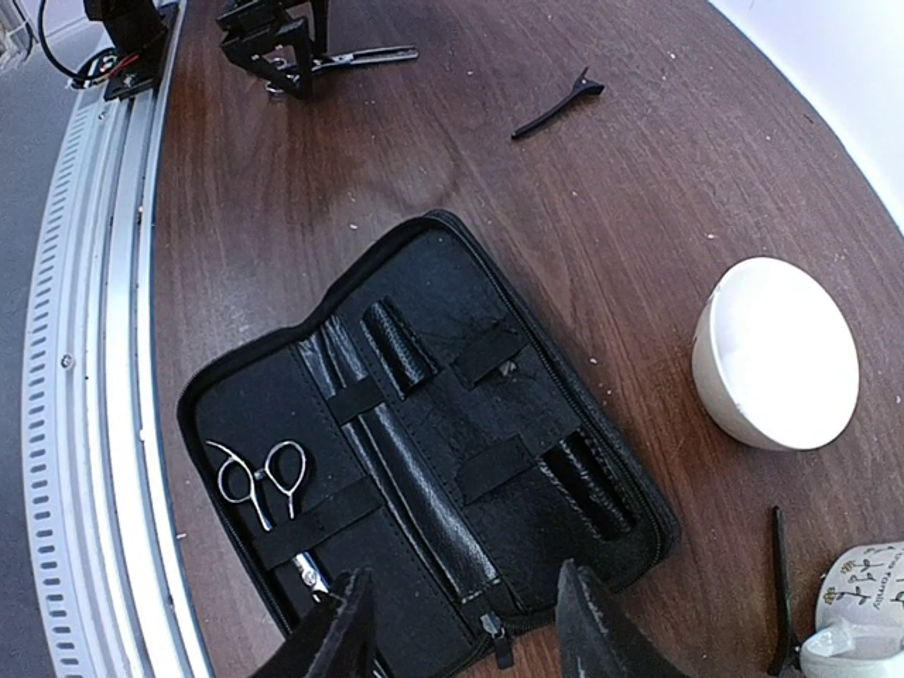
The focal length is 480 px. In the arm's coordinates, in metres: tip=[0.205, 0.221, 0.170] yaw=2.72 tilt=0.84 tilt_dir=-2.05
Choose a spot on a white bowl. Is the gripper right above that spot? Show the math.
White bowl: pixel (773, 360)
Going straight down, the gripper lands at: (447, 563)
Error right in the picture ≈ 0.217 m
Error up in the picture ≈ 0.108 m
Picture right, in the arm's axes = (cos(yaw), sin(yaw)) = (cos(2.72), sin(2.72)) = (-0.912, 0.409)
Picture up, in the arm's axes = (-sin(yaw), cos(yaw)) = (-0.409, -0.912)
Move = error right · picture right + error up · picture up = 0.217 · (-0.912, 0.409) + 0.108 · (-0.409, -0.912) = (-0.242, -0.010) m
Target = tip + move = (0.205, 0.221) + (-0.242, -0.010) = (-0.037, 0.211) m
Distance to move = √((-0.242)² + (-0.010)²) = 0.242 m
Lined up (within 0.02 m)? 0.242 ≥ 0.02, so no
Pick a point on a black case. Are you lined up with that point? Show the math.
Black case: pixel (469, 469)
Going straight down, the gripper lands at: (447, 563)
Error right in the picture ≈ 0.011 m
Error up in the picture ≈ 0.047 m
Picture right, in the arm's axes = (cos(yaw), sin(yaw)) = (cos(2.72), sin(2.72)) = (-0.912, 0.409)
Picture up, in the arm's axes = (-sin(yaw), cos(yaw)) = (-0.409, -0.912)
Move = error right · picture right + error up · picture up = 0.011 · (-0.912, 0.409) + 0.047 · (-0.409, -0.912) = (-0.029, -0.038) m
Target = tip + move = (0.205, 0.221) + (-0.029, -0.038) = (0.176, 0.183) m
Distance to move = √((-0.029)² + (-0.038)²) = 0.048 m
Lined up (within 0.02 m)? 0.048 ≥ 0.02, so no
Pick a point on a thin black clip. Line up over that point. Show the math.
Thin black clip: pixel (585, 88)
Going straight down, the gripper lands at: (447, 563)
Error right in the picture ≈ 0.121 m
Error up in the picture ≈ 0.368 m
Picture right, in the arm's axes = (cos(yaw), sin(yaw)) = (cos(2.72), sin(2.72)) = (-0.912, 0.409)
Picture up, in the arm's axes = (-sin(yaw), cos(yaw)) = (-0.409, -0.912)
Move = error right · picture right + error up · picture up = 0.121 · (-0.912, 0.409) + 0.368 · (-0.409, -0.912) = (-0.261, -0.286) m
Target = tip + move = (0.205, 0.221) + (-0.261, -0.286) = (-0.056, -0.065) m
Distance to move = √((-0.261)² + (-0.286)²) = 0.387 m
Lined up already (within 0.02 m)? 0.387 ≥ 0.02, so no
